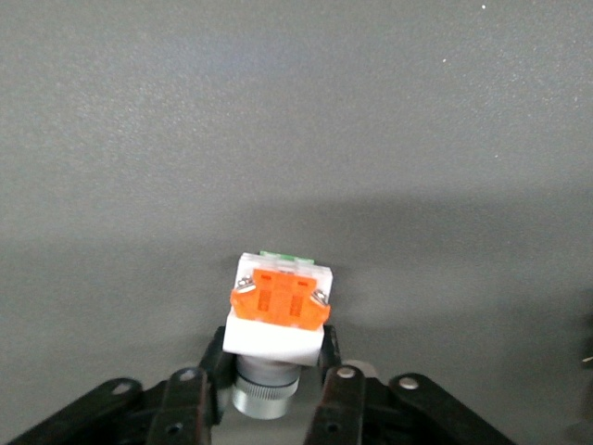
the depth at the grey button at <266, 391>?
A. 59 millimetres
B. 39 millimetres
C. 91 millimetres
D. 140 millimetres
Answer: D. 140 millimetres
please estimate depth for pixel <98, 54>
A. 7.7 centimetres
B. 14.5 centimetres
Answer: B. 14.5 centimetres
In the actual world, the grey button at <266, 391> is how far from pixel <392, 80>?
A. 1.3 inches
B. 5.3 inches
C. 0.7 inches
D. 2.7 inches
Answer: B. 5.3 inches
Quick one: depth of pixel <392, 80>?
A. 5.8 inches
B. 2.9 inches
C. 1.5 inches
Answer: A. 5.8 inches
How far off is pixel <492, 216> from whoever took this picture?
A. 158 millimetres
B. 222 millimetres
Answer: A. 158 millimetres
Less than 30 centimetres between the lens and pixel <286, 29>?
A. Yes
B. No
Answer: A. Yes
